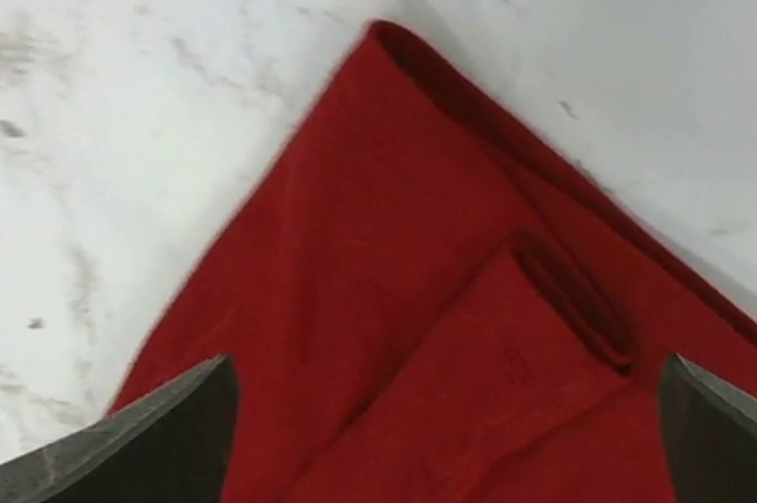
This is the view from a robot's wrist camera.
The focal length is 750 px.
Straight-line range from the fingertips to the red cloth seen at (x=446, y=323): 3.5 inches.
